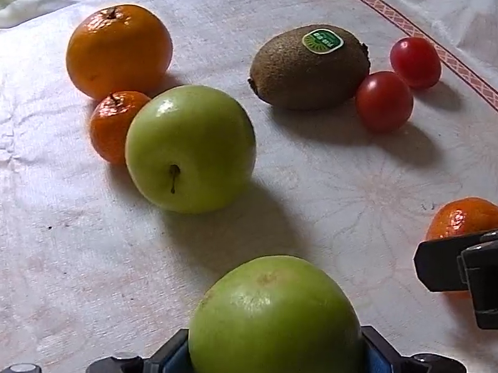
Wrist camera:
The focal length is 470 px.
Please say whether the green apple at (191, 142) is narrow enough for gripper fingers that open to 3 cm.
no

Determine if the green apple sits right or left of the sticker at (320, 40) in the picture.
left

Answer up or down. In the frame, which way is the sticker from the green apple?
up

